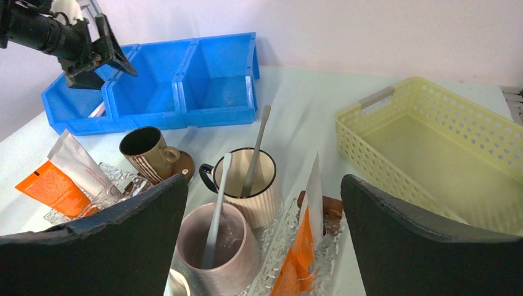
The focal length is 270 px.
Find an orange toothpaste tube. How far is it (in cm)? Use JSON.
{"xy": [48, 185], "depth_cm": 31.1}
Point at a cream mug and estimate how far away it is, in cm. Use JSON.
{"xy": [258, 206], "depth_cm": 35.8}
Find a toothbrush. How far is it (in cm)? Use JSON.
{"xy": [208, 260], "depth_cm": 34.3}
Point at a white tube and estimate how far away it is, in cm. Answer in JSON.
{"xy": [70, 157], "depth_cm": 32.6}
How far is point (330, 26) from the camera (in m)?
0.65
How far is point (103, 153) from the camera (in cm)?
56.6
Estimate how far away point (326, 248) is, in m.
0.36
